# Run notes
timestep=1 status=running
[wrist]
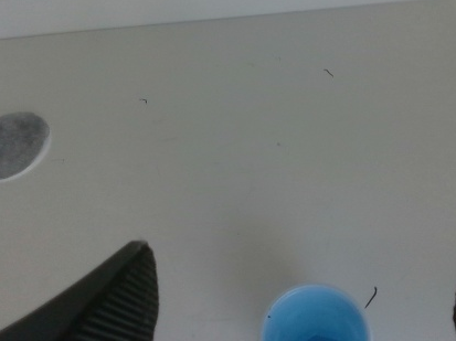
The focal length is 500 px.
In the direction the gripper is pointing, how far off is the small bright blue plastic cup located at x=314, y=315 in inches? 7.8
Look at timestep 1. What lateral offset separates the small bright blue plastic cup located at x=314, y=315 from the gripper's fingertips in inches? right by 0.6
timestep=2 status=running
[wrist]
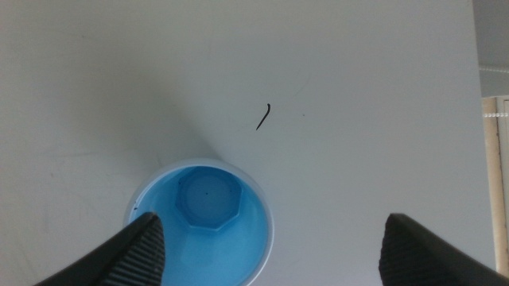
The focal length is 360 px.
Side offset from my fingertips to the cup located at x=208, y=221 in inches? left by 1.5
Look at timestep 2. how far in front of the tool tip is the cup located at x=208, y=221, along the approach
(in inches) 4.5
